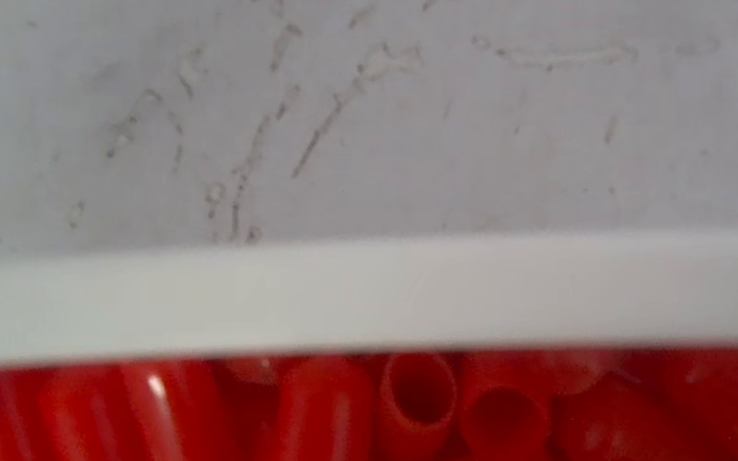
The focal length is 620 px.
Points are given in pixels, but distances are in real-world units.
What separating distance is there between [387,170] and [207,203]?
30 mm

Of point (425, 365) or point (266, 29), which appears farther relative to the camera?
point (266, 29)

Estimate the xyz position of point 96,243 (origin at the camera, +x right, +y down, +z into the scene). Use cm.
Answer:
(-4.5, 0.3, 10.9)

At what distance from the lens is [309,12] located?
102 mm

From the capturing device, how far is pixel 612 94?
0.313 feet

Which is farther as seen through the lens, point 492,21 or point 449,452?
point 492,21

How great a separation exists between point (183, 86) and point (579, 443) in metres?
0.079

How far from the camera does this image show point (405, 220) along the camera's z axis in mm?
101

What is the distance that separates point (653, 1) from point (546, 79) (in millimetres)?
19

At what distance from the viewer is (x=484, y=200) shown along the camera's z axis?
0.099 meters

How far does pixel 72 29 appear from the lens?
0.109 meters

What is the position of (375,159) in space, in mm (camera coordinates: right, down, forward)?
(2, -10, 102)

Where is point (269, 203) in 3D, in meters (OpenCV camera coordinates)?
(-0.016, -0.004, 0.105)

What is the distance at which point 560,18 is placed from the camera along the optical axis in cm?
9.6

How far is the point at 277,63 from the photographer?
0.104 m

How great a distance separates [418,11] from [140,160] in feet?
0.165

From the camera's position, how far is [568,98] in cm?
9.7

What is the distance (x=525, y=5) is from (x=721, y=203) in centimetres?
4.2

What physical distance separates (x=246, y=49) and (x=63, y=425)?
0.192 ft

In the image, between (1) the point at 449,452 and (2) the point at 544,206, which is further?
(2) the point at 544,206

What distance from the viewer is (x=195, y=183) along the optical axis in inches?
4.19
